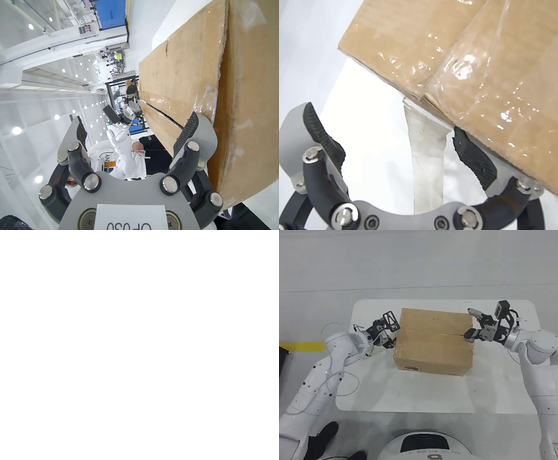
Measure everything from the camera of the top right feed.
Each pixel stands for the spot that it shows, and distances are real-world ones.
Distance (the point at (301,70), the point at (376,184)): 161.5 centimetres
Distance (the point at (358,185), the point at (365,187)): 2.0 centimetres
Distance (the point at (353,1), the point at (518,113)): 161.1 centimetres
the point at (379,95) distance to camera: 33.3 centimetres
